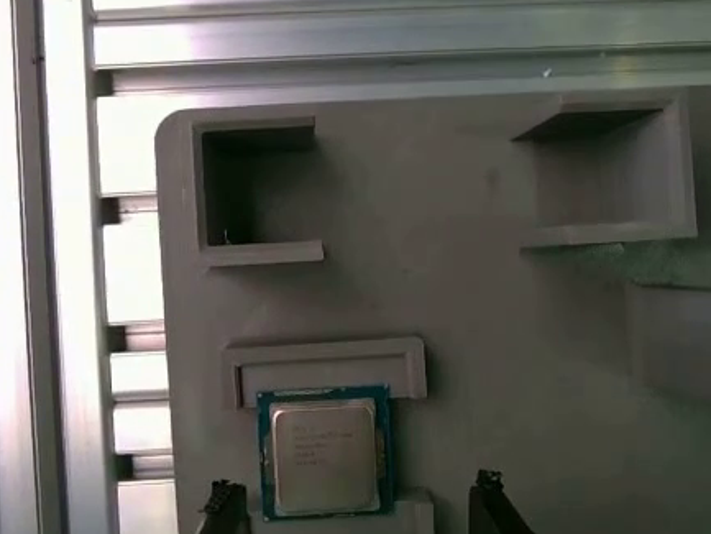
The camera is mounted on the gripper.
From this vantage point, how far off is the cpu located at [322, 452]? About 0.182 m
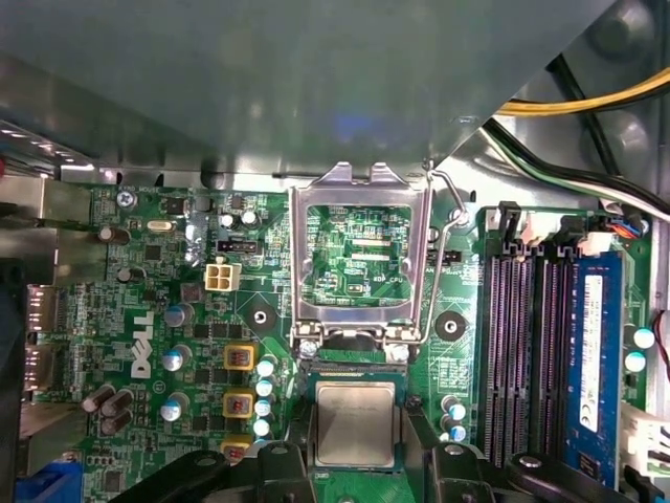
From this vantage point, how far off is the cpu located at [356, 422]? About 0.153 m
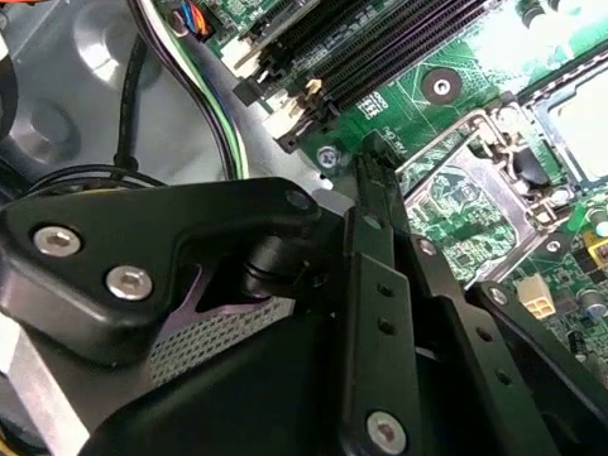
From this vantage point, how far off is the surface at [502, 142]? About 0.152 m
